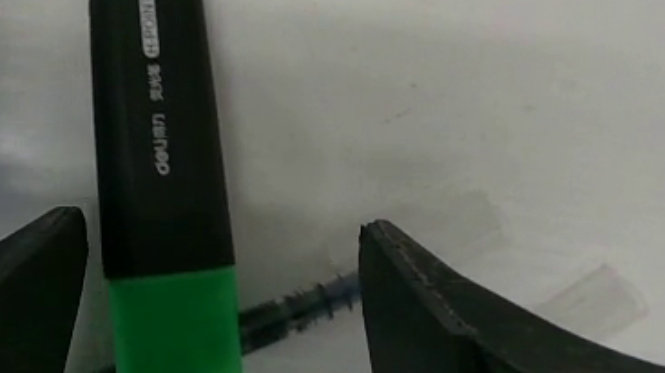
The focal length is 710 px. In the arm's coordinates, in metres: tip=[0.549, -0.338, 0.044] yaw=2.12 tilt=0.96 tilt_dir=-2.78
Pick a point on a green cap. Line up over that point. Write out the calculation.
Green cap: pixel (176, 319)
Where the gripper would land: (217, 232)
Error right in the picture ~ -0.010 m
Error up in the picture ~ -0.018 m
Picture right, in the arm's axes = (cos(yaw), sin(yaw)) = (cos(2.12), sin(2.12)) = (-0.522, 0.853)
Picture up, in the arm's axes = (-sin(yaw), cos(yaw)) = (-0.853, -0.522)
Move = error right * picture right + error up * picture up = -0.010 * (-0.522, 0.853) + (-0.018) * (-0.853, -0.522) = (0.021, 0.001) m
Target = tip + move = (0.549, -0.338) + (0.021, 0.001) = (0.570, -0.337) m
Length of the move = sqrt(0.021**2 + 0.001**2) = 0.021 m
Lined up before the move (within 0.02 m)? 0.021 >= 0.02, so no
